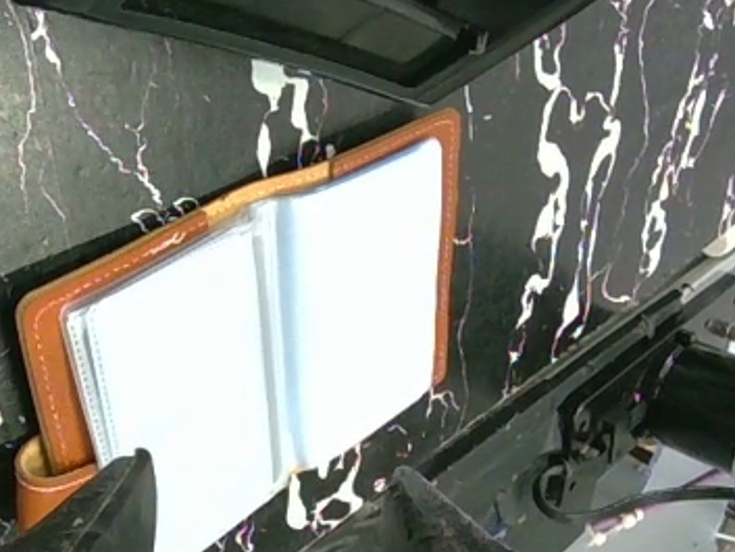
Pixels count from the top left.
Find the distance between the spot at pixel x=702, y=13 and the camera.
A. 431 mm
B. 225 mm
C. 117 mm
A.
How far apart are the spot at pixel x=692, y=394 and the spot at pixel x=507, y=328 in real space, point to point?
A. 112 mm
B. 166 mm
B.
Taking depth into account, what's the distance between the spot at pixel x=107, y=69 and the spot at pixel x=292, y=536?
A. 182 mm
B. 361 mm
A.
